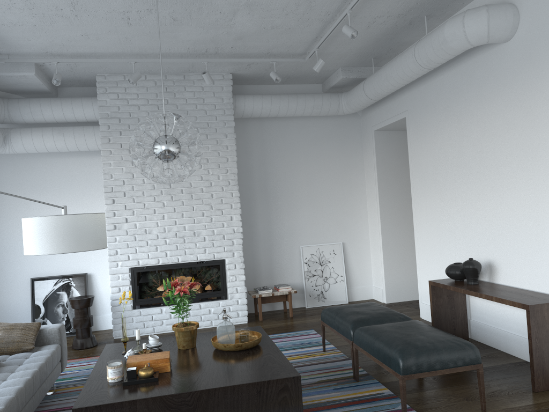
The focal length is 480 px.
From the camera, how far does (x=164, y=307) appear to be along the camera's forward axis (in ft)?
19.3

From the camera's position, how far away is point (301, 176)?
6901 mm

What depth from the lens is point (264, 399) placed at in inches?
112

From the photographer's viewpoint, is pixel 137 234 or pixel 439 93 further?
pixel 137 234

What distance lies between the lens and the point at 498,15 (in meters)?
3.84

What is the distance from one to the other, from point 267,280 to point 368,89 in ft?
9.61

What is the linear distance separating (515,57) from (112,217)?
4.58 meters

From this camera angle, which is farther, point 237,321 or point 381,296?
point 381,296

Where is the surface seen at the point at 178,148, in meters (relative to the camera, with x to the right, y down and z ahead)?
(-0.74, -0.44, 3.64)

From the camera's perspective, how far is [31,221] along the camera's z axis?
2.48 meters

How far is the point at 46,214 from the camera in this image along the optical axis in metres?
6.17

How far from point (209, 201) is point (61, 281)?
219 centimetres

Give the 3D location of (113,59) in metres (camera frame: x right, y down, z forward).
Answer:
(-1.74, -1.58, 5.15)

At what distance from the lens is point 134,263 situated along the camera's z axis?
581cm

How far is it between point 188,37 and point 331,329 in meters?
3.19

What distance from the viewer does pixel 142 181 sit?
5.86 meters

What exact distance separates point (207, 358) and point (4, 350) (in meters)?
1.79

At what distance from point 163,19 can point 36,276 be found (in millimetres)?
3780

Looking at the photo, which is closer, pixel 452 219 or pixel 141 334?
pixel 452 219

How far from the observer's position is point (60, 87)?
623 centimetres

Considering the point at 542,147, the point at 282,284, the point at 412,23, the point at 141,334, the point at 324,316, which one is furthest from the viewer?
the point at 282,284

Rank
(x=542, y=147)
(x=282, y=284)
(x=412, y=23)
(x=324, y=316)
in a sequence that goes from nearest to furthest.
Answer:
(x=542, y=147), (x=324, y=316), (x=412, y=23), (x=282, y=284)

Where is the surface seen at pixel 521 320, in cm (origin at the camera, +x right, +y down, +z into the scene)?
(211, 98, 405)
